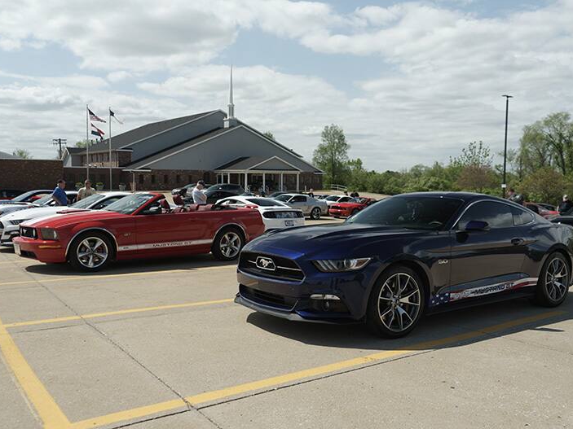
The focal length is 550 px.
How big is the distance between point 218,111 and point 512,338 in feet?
215

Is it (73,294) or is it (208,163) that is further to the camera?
(208,163)

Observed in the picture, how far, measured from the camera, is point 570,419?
363 cm

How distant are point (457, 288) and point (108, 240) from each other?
6.50 m

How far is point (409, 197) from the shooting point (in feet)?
22.9

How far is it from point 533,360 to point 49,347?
4425 millimetres

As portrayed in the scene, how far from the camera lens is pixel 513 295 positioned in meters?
6.67

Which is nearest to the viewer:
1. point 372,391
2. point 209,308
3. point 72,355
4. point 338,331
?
point 372,391

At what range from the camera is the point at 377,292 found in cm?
534

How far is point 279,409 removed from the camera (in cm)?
375

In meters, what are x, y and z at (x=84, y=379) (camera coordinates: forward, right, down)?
(4.32, -1.57, 1.29)

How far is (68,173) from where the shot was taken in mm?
56728

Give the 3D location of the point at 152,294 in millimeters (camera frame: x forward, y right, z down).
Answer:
(7801, -1895, 1127)

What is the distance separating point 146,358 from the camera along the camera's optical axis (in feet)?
15.9

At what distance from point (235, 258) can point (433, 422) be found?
27.7ft

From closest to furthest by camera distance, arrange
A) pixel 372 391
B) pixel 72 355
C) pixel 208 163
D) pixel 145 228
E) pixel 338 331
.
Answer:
1. pixel 372 391
2. pixel 72 355
3. pixel 338 331
4. pixel 145 228
5. pixel 208 163

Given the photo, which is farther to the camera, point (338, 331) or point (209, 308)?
point (209, 308)

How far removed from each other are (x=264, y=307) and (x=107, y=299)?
2788 millimetres

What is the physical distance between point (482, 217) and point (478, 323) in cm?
128

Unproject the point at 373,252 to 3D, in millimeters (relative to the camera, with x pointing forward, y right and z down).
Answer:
(5373, 857, 376)

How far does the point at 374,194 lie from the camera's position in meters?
68.2

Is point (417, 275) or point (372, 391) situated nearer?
point (372, 391)

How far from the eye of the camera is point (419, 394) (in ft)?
13.3
